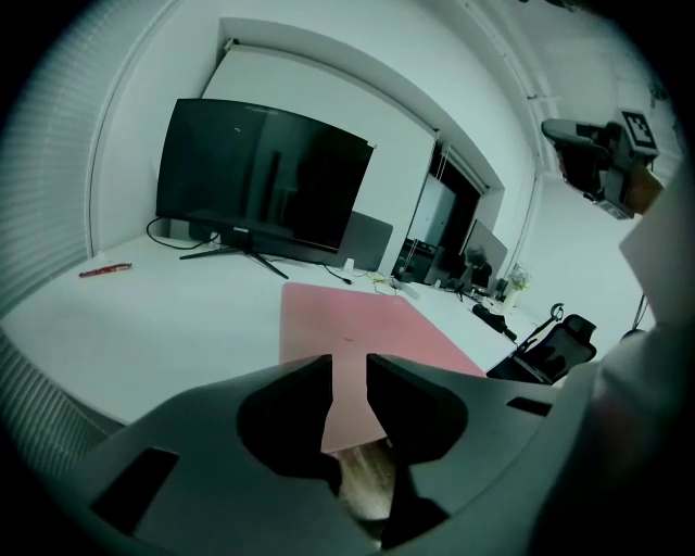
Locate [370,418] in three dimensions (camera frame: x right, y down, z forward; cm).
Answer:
(3.2, 18.7, 17.7)

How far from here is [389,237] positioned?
753 millimetres

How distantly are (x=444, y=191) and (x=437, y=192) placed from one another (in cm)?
9.7

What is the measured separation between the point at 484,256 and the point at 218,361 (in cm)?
136.5

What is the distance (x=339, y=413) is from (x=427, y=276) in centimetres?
96.0

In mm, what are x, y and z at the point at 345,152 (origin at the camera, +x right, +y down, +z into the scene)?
(-2, -368, 412)

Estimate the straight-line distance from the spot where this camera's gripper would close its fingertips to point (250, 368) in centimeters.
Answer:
18.1

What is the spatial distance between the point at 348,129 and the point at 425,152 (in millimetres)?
536

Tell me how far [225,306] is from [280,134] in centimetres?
46.0

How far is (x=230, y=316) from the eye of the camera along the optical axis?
0.882 ft

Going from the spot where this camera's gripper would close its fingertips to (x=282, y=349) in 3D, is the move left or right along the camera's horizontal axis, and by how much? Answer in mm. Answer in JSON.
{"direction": "left", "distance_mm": 113}

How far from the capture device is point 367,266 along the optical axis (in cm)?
79.1

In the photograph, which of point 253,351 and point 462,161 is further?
point 462,161

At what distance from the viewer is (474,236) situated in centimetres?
80.0

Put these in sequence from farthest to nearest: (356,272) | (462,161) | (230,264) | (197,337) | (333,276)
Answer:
(462,161) > (356,272) > (333,276) > (230,264) > (197,337)

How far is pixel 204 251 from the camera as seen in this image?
46.2 centimetres

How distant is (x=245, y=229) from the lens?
448 millimetres

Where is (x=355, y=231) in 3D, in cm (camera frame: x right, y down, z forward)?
(3.8, -19.6, 68.1)

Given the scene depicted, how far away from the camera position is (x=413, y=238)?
1.249 metres

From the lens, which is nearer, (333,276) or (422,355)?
(422,355)

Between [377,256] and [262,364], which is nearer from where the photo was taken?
[262,364]

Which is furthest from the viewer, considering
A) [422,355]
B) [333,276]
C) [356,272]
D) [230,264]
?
[356,272]

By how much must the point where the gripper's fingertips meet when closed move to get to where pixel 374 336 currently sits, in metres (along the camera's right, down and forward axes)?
(0.054, 0.077, 0.245)

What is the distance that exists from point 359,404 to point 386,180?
101.8cm

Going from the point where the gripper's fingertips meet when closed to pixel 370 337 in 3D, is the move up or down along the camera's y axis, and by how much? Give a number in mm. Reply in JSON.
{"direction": "down", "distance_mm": 77}

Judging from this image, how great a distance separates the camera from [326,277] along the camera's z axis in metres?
0.601

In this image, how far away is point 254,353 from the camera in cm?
22.0
